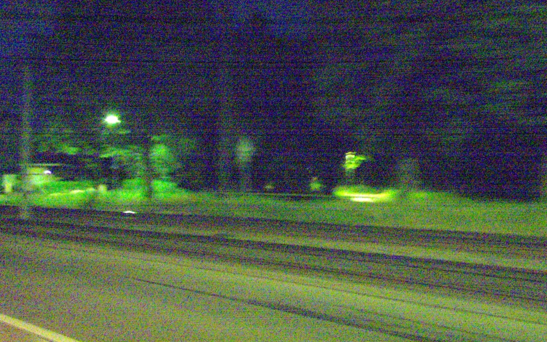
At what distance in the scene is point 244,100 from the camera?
102ft

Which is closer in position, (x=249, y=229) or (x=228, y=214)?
(x=249, y=229)

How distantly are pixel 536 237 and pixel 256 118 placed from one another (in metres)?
17.8

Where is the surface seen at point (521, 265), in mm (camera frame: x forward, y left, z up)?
(8364, -4625, -1707)

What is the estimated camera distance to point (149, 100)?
2144 cm

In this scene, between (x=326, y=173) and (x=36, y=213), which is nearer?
(x=36, y=213)

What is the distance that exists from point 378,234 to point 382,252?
296cm

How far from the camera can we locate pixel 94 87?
2549 centimetres

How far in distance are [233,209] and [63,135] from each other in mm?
12406

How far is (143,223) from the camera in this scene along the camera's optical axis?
16.4 m

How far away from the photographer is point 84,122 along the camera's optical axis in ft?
79.2

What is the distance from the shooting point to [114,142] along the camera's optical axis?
24.6 meters

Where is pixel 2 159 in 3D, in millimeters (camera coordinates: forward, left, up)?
(55498, 33972, 1396)

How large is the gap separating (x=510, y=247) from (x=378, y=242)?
300 cm

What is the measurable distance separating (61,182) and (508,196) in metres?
38.7

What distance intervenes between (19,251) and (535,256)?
1083 cm

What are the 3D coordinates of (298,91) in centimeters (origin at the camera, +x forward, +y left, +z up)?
(2640, -149, 456)

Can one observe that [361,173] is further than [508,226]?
Yes

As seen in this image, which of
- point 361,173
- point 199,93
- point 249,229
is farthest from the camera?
point 361,173

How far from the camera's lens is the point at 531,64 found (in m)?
12.0

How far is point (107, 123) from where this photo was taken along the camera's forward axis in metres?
26.6

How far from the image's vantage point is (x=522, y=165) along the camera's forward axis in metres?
24.3

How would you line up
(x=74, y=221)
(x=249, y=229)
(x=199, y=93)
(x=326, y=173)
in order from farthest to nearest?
(x=326, y=173) > (x=199, y=93) > (x=74, y=221) > (x=249, y=229)
